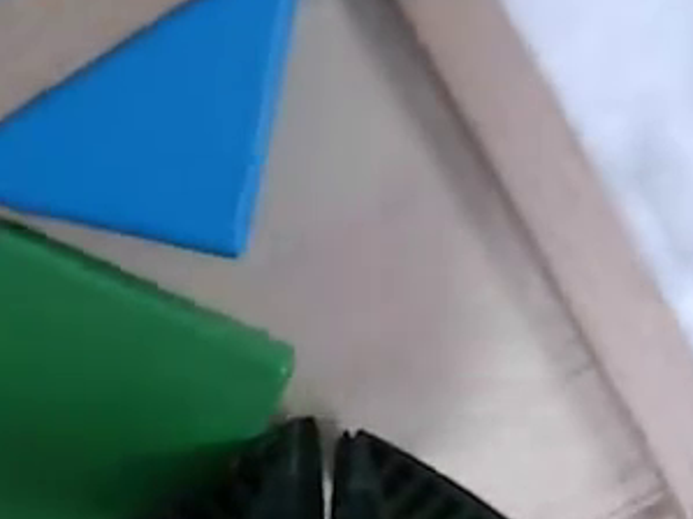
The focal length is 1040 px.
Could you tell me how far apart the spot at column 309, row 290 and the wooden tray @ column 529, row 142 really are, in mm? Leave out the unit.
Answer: 30
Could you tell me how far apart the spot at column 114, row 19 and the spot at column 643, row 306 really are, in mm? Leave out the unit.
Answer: 66
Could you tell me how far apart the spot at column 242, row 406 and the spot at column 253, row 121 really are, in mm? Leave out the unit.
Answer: 31
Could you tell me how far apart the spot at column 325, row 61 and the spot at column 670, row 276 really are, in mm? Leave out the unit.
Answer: 47
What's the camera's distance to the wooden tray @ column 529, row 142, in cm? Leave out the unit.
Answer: 11.4
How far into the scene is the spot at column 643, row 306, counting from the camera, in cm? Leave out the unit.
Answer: 11.9
